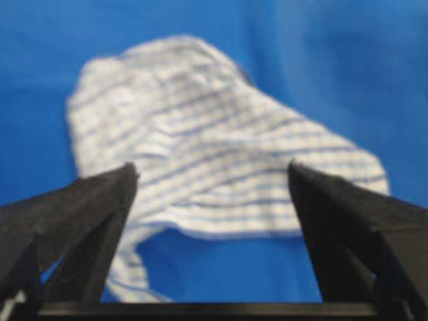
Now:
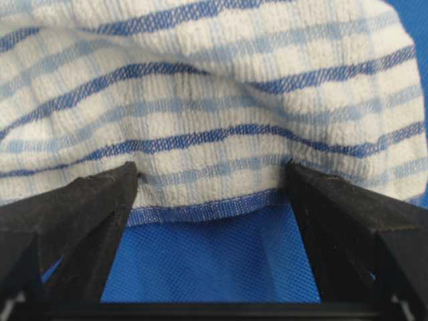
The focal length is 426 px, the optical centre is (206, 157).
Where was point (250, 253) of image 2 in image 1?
[307, 260]
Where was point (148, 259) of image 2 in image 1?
[260, 258]
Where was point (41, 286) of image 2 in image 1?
on the gripper
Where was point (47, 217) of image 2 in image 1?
on the gripper
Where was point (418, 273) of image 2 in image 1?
on the gripper
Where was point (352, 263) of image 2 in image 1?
on the gripper
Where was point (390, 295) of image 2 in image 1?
on the gripper
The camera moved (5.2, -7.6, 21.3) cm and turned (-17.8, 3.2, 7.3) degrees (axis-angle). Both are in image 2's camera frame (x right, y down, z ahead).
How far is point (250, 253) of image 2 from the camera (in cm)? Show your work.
In image 1: (307, 260)
Lens distortion: small
Without the rotation = (307, 260) rotated by (17.8, -3.2, -7.3) degrees = (284, 114)
Disparity in y = 114 - 253 = -139 px
Pixels from centre = 114 - 157 = -43 px
Depth = (focal length × move down - pixels from centre × move ahead) / disparity = (426 × (-7.6) - (-43) × 21.3) / (-139) = (-3237.6 - (-915.9)) / (-139) = -2321.7 / (-139) = 16.7 cm
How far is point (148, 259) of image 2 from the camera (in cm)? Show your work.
In image 1: (260, 258)
Lens distortion: small
Without the rotation = (260, 258) rotated by (17.8, -3.2, -7.3) degrees = (239, 118)
Disparity in y = 118 - 259 = -141 px
Pixels from centre = 118 - 157 = -39 px
Depth = (focal length × move down - pixels from centre × move ahead) / disparity = (426 × (-7.6) - (-39) × 21.3) / (-141) = (-3237.6 - (-830.7)) / (-141) = -2406.9 / (-141) = 17.1 cm
